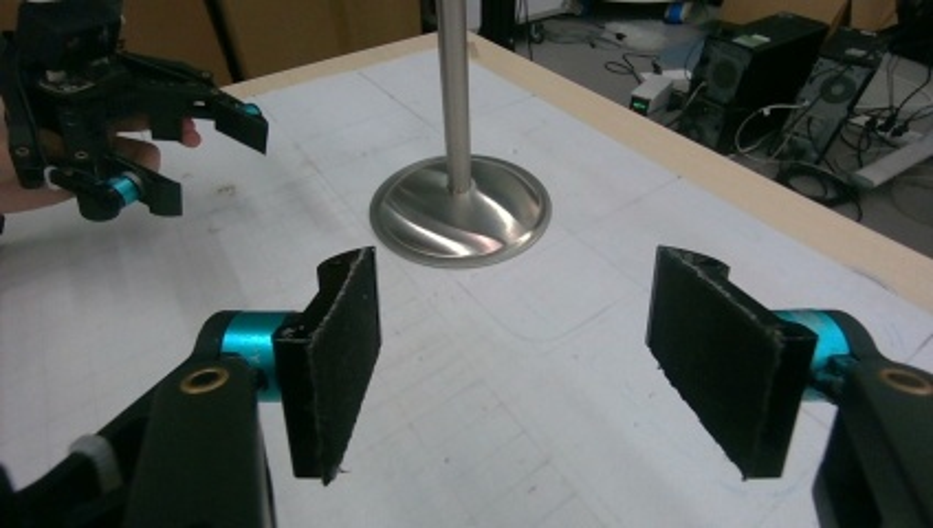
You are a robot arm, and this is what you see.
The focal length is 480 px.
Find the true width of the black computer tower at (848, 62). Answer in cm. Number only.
14.3

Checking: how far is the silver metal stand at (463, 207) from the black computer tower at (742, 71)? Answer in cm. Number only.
143.9

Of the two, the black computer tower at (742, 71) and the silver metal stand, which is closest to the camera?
silver metal stand

